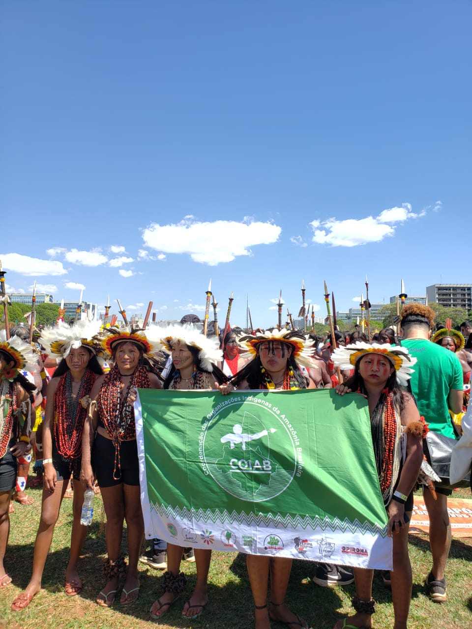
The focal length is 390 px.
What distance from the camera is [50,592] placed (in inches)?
138

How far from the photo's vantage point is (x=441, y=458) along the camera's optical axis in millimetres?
3186

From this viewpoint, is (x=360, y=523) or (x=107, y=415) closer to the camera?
(x=360, y=523)

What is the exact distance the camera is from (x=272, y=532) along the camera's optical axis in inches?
116

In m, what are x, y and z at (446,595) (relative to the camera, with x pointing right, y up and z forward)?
(1.84, -2.46, 3.42)

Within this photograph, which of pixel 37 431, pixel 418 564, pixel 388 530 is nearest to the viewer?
pixel 388 530

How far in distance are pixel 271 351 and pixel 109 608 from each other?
8.47 feet

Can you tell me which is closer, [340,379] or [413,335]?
[413,335]

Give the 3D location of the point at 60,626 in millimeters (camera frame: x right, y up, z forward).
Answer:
(-1389, -2476, 3094)

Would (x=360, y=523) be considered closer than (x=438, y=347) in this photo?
Yes

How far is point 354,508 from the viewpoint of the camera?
2777 mm

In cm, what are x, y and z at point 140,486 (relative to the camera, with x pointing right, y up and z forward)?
(-81, -147, 333)

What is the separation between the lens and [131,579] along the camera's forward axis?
3488 mm

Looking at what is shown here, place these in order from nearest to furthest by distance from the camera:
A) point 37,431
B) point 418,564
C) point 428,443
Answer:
point 428,443 → point 418,564 → point 37,431

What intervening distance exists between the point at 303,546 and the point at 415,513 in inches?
117

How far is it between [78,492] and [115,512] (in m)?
0.43

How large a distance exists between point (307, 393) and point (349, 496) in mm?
779

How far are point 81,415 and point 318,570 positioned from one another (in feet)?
8.73

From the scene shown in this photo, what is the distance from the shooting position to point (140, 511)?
11.7 feet

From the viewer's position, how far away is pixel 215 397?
328 centimetres

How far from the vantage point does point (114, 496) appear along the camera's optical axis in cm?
348

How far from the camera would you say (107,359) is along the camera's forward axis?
381cm

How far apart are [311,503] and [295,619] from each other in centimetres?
101
